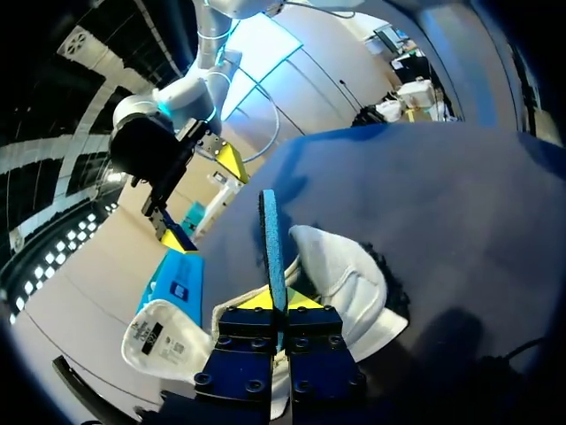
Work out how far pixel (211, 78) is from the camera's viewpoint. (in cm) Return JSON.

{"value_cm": 39.5}

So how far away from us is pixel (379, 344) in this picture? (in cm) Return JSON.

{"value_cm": 11.5}

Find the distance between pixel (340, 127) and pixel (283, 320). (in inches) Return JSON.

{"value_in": 95.3}

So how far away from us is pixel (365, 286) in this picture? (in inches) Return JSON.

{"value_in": 4.2}

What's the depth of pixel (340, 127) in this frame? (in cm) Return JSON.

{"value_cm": 207.6}

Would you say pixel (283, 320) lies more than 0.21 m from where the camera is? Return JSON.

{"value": false}

